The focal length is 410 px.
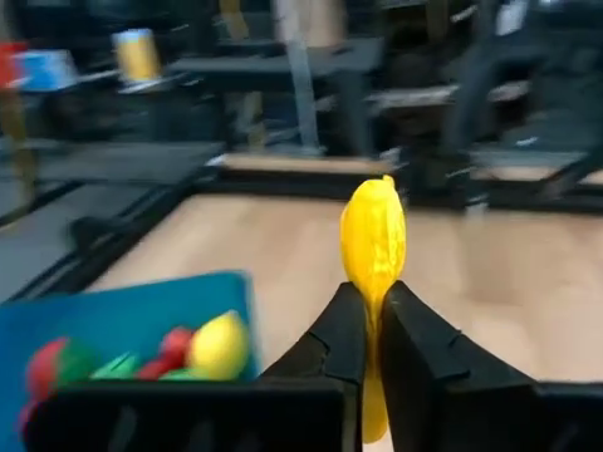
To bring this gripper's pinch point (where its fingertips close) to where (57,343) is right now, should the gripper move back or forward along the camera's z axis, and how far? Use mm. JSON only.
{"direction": "forward", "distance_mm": 195}

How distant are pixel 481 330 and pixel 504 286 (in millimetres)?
73

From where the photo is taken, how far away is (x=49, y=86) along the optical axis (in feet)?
6.111

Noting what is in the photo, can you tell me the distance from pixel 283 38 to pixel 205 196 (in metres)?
0.496

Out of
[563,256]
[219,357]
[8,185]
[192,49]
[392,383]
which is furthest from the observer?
[8,185]

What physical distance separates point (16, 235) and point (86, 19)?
1.512 m

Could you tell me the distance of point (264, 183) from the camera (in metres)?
0.615

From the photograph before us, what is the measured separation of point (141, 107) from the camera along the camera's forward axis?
11.387ft

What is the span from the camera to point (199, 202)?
60.2 centimetres

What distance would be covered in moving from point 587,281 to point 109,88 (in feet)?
6.496

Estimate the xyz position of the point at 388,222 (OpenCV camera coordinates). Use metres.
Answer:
(0.021, -0.001, 0.095)

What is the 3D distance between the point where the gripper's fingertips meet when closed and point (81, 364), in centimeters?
26.4

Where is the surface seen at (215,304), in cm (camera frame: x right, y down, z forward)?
(-6.7, 6.2, 32.4)

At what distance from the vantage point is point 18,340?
0.300 metres

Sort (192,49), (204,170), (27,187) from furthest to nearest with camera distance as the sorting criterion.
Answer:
(27,187), (192,49), (204,170)

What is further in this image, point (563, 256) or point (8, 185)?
point (8, 185)

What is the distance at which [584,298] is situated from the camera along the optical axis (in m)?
0.362

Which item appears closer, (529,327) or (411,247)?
(529,327)

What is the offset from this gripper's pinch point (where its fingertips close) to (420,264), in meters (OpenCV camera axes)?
(0.110, 0.021, 0.323)

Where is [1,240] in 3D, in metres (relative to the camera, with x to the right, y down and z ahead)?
(-1.602, 0.079, 2.295)

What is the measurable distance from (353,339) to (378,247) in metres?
0.029

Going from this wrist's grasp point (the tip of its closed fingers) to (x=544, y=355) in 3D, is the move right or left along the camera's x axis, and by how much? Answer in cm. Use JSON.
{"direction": "right", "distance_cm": 17.6}

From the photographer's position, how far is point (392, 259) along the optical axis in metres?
0.093

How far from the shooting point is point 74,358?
295 mm

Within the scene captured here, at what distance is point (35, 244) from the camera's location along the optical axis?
7.374 feet

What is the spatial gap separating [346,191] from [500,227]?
8.30 inches

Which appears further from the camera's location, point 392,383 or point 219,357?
point 219,357
